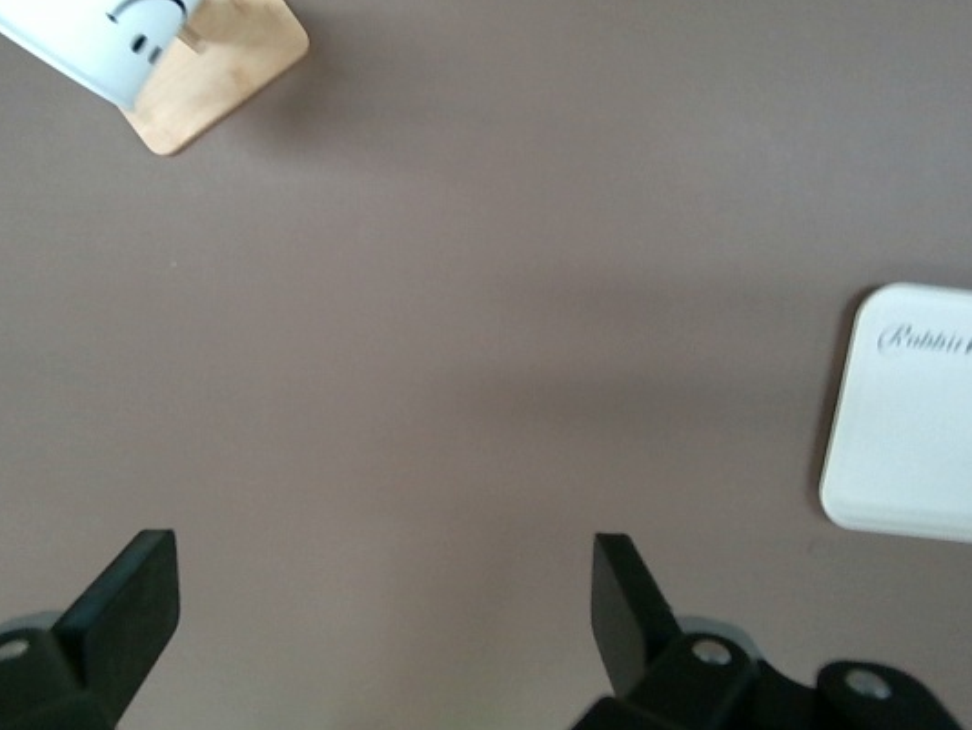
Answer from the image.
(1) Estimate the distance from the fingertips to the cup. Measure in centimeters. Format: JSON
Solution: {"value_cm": 27.1}
